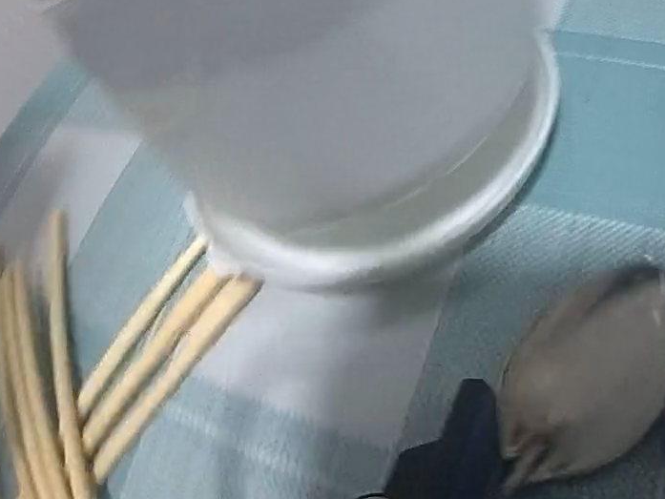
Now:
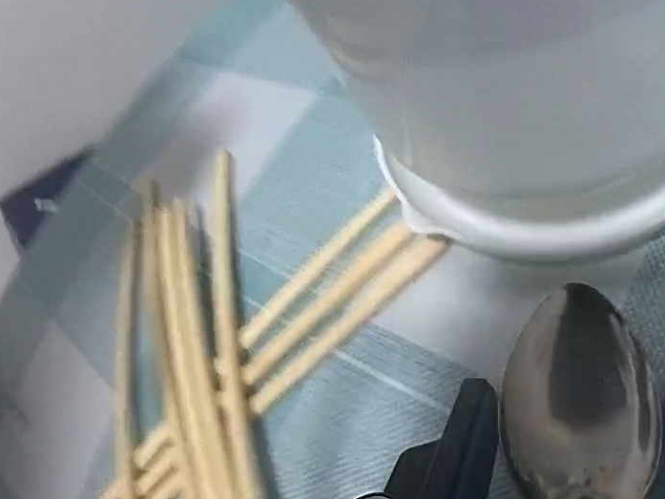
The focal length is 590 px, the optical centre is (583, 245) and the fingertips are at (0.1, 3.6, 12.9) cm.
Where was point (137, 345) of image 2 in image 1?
out of view
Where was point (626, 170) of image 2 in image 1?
[420, 177]
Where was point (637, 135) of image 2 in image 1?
[426, 137]
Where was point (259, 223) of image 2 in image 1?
[90, 282]
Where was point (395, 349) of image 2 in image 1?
[217, 400]
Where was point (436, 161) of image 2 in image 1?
[234, 194]
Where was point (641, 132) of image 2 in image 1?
[429, 132]
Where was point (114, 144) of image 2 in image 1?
out of view
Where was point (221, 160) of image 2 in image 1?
[56, 219]
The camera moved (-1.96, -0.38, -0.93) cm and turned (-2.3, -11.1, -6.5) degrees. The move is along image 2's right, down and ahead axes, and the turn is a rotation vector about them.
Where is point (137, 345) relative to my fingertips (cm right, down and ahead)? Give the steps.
Same point in image 1: out of view, so can't triangulate
Depth by eye ≈ 15.8 cm
Right of the camera ≈ -15.3 cm
Down from the camera ≈ 3.4 cm
Offset = (right, down, depth) - fingertips = (-15.3, 3.4, 15.8) - (0.1, 3.6, 12.9) = (-15.4, -0.2, 2.9) cm
Between the fingers? no
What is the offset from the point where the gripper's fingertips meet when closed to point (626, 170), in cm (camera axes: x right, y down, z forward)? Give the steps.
Same point in image 1: (420, 177)
Lens distortion: small
With the camera's turn undone = (420, 177) rotated by (2.3, 11.1, 6.5) degrees = (547, 144)
Parallax in x = 547 - 626 = -79 px
Pixels from centre = 547 - 583 = -36 px
Depth = (focal length × move right - pixels from centre × move ahead) / parallax = (590 × (-1.96) - (-36) × (-0.93)) / (-79) = (-1156.4 - 33.48) / (-79) = -1189.88 / (-79) = 15.1 cm
Right of the camera = (x - centre x) × depth / focal length = (626 - 583) × 15.1 / 590 = 1.1 cm
Down from the camera = (y - centre y) × depth / focal length = (170 - 245) × 15.1 / 590 = -1.9 cm
Offset = (right, down, depth) - fingertips = (1.1, -1.9, 15.1) - (0.1, 3.6, 12.9) = (1.0, -5.5, 2.2) cm
Between the fingers? no
